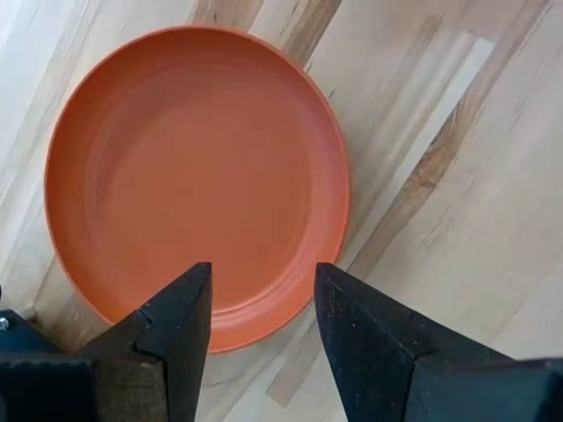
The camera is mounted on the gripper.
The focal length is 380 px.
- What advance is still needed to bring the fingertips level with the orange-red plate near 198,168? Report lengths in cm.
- 15.3 cm ahead.
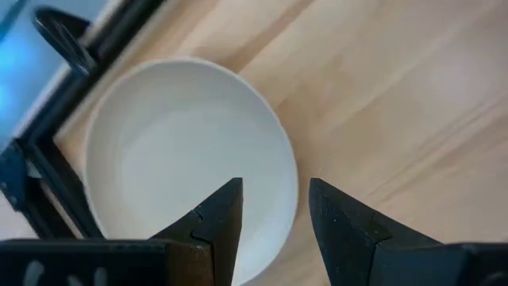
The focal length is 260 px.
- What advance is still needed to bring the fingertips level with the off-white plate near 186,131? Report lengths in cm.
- 13.6 cm ahead.
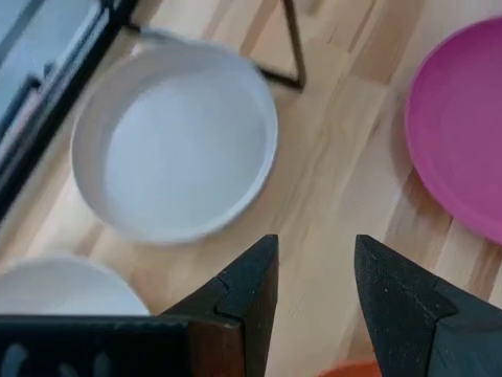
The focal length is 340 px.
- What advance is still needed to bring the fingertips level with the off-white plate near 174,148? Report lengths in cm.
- 20.9 cm ahead.
